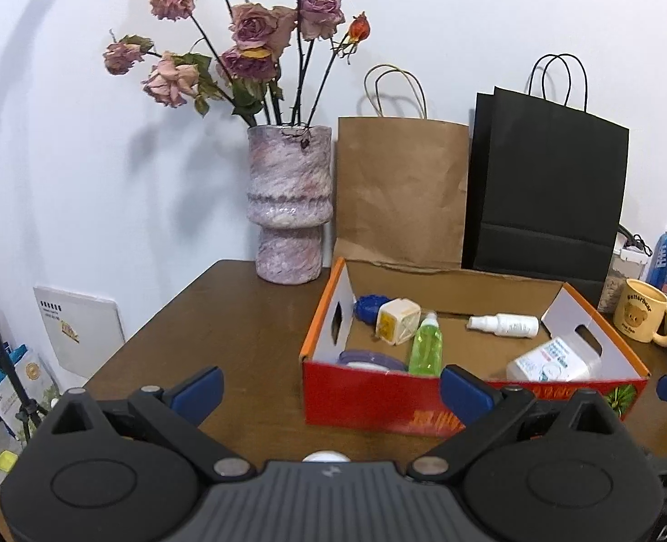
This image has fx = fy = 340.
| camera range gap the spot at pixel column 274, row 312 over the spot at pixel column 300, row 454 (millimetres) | 211 |
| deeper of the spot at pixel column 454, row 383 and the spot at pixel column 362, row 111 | spot at pixel column 362, row 111 |
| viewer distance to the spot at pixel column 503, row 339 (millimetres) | 396 |
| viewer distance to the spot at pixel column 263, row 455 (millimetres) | 233 |
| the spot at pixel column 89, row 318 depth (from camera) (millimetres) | 772 |
